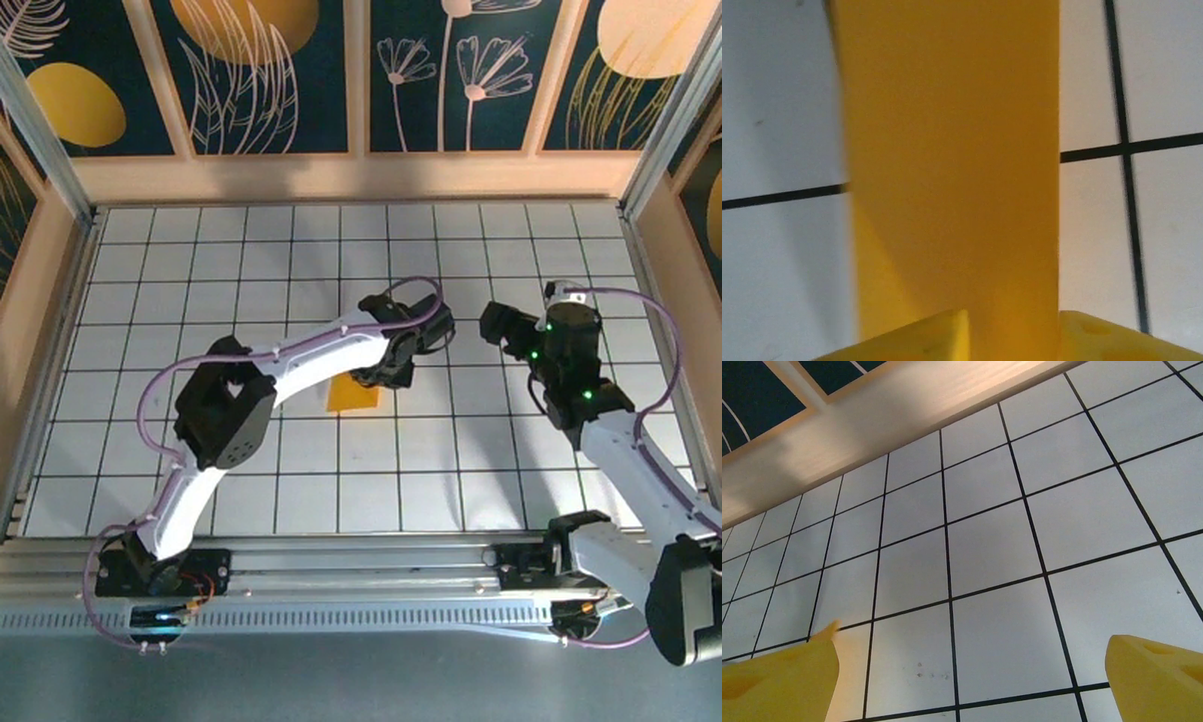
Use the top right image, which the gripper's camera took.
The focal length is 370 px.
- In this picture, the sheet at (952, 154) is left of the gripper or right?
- left
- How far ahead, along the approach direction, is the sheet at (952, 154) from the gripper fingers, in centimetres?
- 6 centimetres
